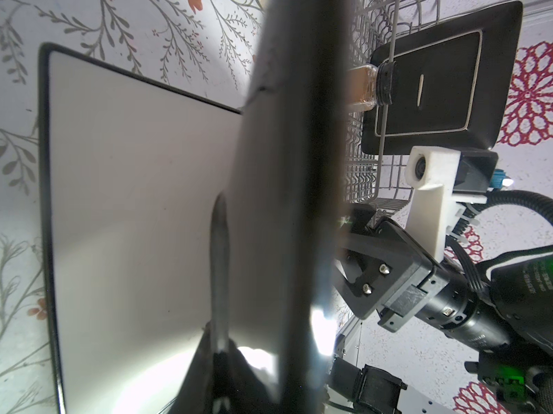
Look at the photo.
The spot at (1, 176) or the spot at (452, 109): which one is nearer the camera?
The spot at (1, 176), it seems.
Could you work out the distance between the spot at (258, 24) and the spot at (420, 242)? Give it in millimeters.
Best guess: 254mm.
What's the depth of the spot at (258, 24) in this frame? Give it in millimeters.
Depth: 244mm.
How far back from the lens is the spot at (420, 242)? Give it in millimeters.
Estimated at 229mm.
